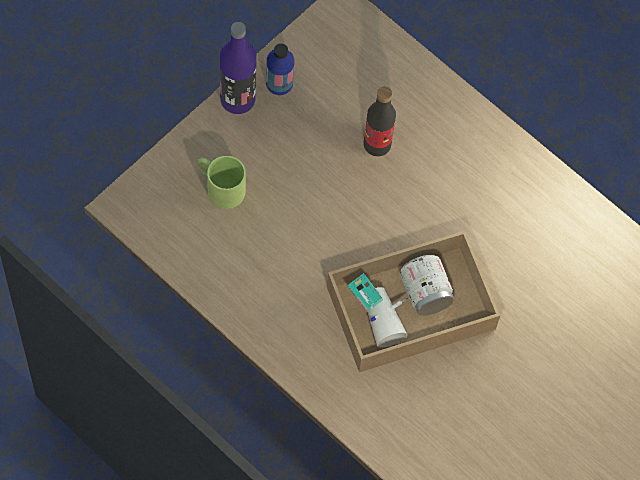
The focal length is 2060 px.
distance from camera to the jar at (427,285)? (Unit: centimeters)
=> About 419 centimetres from the camera.
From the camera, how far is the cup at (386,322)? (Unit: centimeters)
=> About 418 centimetres from the camera.
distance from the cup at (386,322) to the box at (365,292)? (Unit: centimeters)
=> ~7 centimetres
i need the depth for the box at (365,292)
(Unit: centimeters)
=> Its depth is about 418 centimetres.
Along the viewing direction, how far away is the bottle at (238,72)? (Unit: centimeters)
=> 426 centimetres or so.
